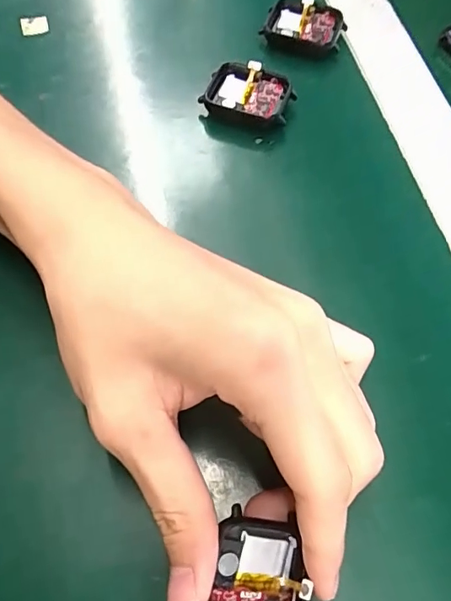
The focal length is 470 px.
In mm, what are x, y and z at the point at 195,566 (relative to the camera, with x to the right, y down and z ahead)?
(-9, 82, 135)

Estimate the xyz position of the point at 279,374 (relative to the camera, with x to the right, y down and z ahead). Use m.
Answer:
(0.015, 0.021, 0.127)

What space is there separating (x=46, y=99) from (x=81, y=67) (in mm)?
32

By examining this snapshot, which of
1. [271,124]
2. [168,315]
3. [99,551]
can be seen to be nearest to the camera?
[168,315]

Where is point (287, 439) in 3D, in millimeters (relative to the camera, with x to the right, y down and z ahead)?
(18, 41, 132)

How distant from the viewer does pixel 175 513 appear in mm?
140

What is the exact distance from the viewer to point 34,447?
0.182 m

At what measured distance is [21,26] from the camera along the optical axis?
31.3 centimetres

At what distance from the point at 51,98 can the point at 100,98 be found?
2.7 centimetres

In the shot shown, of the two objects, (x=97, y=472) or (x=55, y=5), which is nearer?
(x=97, y=472)

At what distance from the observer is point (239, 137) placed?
270mm

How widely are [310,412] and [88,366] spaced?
0.233 ft

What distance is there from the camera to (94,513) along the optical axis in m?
0.167

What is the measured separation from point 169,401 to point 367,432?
66 millimetres

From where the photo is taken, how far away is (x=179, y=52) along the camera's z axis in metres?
0.574

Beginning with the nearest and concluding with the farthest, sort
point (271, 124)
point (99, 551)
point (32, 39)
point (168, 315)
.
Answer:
point (168, 315)
point (99, 551)
point (271, 124)
point (32, 39)

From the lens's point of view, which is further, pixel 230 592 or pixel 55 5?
pixel 55 5

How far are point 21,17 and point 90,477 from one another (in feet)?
0.953

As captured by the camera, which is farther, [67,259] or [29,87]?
[29,87]

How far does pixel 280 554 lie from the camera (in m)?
0.153

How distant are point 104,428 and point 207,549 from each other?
0.163 feet

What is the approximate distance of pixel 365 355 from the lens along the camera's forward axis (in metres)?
0.185

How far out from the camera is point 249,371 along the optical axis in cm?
12.6
